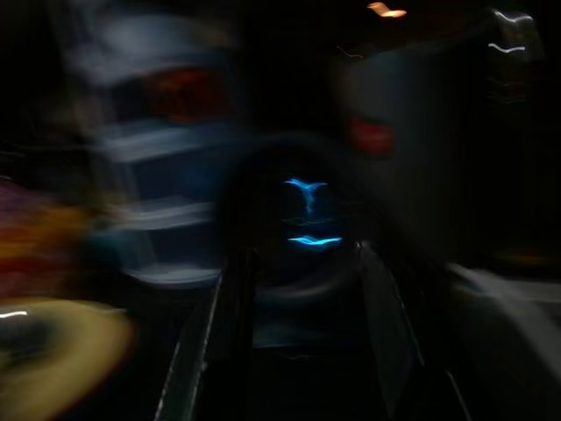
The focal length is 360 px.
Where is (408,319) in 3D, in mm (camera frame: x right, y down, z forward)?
(27, 24, 73)

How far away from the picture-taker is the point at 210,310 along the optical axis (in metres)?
0.077

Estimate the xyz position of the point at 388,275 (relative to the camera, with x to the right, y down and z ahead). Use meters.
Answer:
(0.027, 0.018, 0.089)

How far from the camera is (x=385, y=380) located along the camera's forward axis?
81 mm

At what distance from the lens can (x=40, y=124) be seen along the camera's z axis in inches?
32.15

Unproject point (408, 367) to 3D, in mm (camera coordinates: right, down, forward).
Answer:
(25, 32, 68)

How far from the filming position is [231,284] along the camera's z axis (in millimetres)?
86

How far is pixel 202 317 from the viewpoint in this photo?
3.00 inches

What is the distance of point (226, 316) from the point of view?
0.075 meters

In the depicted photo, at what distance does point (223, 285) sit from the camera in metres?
0.086

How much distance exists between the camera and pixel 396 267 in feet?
0.302

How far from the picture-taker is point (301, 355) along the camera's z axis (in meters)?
0.329

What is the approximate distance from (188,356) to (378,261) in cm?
5.7
